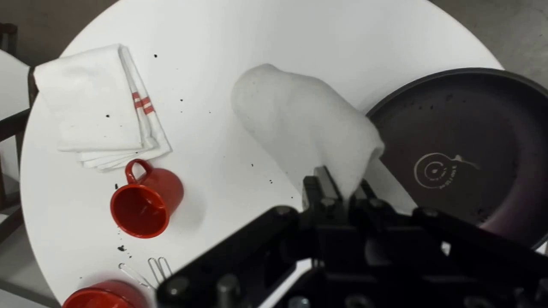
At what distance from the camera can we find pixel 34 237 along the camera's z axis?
2.011ft

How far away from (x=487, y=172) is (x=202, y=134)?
1.438 feet

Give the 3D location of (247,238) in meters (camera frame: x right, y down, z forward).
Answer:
(-0.009, 0.028, 0.106)

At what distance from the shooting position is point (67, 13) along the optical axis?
1211mm

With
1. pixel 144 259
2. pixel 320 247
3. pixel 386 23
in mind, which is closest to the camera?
pixel 320 247

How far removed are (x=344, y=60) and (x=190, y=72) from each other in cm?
22.6

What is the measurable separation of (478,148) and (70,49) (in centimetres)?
62.9

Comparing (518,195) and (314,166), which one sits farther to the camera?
(518,195)

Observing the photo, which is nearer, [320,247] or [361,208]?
[320,247]

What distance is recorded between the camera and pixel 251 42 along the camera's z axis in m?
0.447

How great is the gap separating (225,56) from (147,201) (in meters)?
0.267

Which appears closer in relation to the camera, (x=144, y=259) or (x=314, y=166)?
(x=314, y=166)

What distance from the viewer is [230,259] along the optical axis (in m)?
0.096

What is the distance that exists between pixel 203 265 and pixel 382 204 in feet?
0.249

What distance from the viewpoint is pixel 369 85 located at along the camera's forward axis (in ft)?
1.473

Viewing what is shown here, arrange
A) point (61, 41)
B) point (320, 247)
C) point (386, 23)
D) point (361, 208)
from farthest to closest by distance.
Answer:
point (61, 41), point (386, 23), point (361, 208), point (320, 247)

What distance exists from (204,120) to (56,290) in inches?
19.83

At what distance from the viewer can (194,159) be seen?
0.520m

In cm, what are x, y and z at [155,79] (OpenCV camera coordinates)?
(-18.2, -11.5, 48.2)

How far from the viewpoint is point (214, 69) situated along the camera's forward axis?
1.528 ft

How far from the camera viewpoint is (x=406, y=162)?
47.8 cm

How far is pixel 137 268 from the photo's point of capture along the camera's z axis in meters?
0.613

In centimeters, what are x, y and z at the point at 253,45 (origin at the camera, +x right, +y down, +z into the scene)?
(-3.0, -15.5, 44.8)
